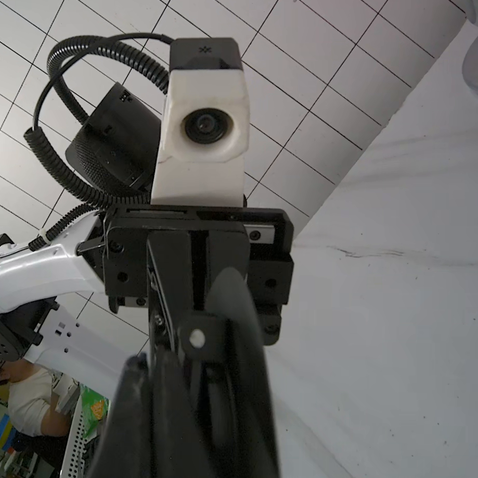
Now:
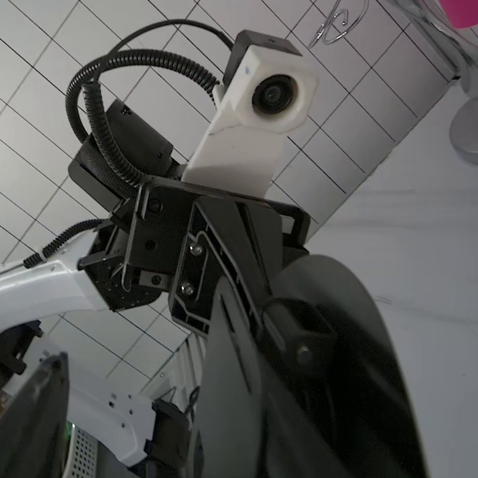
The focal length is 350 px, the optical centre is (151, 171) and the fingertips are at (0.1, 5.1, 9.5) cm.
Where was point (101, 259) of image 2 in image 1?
[97, 245]
